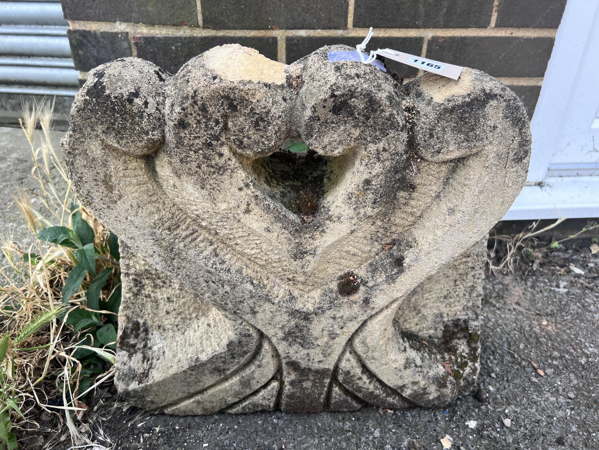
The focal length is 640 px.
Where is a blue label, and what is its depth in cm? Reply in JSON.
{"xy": [353, 58], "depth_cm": 71.2}
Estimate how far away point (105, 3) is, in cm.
98.9
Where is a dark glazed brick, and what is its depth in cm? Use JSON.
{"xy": [193, 48], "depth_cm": 99.9}
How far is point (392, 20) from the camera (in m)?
0.98
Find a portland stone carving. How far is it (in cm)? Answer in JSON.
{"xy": [296, 228], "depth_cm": 76.7}
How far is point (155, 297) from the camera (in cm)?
87.8
